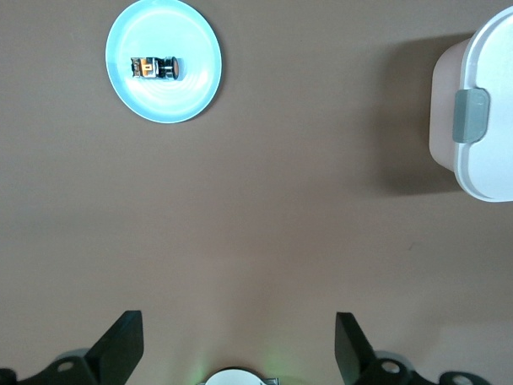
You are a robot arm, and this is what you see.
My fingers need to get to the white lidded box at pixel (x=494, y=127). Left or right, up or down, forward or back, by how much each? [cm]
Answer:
30.3 cm to the right; 13.9 cm up; 25.4 cm forward
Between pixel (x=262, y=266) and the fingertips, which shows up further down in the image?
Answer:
the fingertips
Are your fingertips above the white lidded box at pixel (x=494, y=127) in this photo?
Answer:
no
